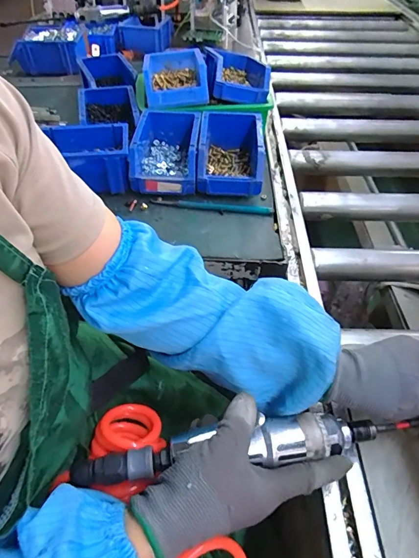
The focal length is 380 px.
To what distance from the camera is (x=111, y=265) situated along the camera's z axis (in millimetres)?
295

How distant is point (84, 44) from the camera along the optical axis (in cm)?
97.2

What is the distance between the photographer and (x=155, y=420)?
1.186ft

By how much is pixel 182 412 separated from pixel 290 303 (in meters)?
0.190

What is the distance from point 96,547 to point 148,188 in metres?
0.457

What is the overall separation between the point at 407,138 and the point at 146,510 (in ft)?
3.181

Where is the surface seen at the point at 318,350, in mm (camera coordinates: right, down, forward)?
(87, 57, 300)

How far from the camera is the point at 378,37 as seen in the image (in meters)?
1.429

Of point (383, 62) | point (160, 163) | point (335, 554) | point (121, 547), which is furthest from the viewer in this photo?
point (383, 62)

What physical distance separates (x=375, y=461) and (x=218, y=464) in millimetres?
168

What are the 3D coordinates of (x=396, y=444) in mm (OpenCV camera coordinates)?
(176, 157, 355)

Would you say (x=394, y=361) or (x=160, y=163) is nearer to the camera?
(x=394, y=361)

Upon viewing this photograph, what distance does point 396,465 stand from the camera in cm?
34.2

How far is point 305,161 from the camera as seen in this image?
76.6cm

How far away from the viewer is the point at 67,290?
1.017ft

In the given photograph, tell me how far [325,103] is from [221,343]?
2.877 ft

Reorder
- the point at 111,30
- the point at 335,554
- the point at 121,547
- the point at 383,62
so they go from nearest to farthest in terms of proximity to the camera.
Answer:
the point at 121,547 → the point at 335,554 → the point at 111,30 → the point at 383,62

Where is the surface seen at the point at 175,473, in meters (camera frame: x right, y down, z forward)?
(-0.025, 0.143, 0.275)

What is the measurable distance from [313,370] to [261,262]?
21.0cm

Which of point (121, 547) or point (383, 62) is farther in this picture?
point (383, 62)

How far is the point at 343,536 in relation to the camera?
1.013ft

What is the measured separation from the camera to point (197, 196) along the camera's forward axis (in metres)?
0.583
